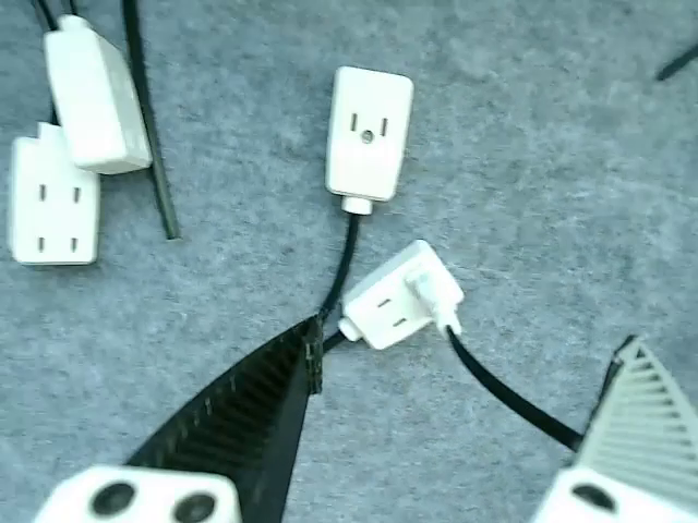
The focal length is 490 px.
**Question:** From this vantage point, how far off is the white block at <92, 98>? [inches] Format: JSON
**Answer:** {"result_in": 6.9}

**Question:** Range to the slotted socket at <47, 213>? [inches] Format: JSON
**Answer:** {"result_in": 7.5}

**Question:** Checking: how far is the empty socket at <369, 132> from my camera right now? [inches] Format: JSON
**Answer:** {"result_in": 7.5}

